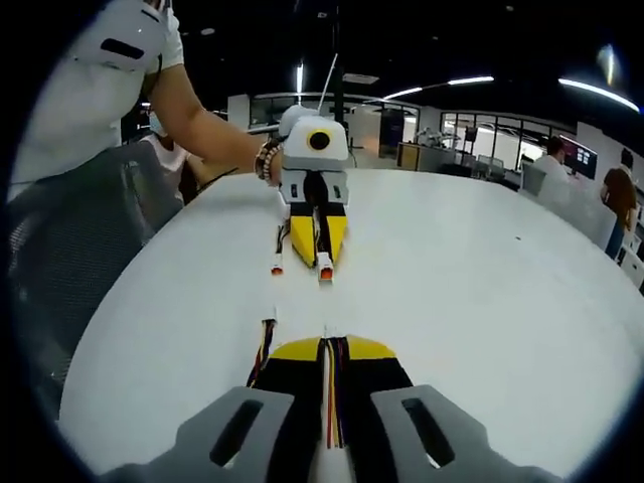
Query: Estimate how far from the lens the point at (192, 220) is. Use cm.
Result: 28.6
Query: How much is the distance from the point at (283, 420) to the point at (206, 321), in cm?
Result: 11.6
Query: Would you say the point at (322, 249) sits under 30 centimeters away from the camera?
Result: Yes.
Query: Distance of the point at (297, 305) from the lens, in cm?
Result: 15.2
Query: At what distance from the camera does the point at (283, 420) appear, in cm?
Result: 4.5
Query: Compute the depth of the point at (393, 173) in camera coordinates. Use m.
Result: 0.619
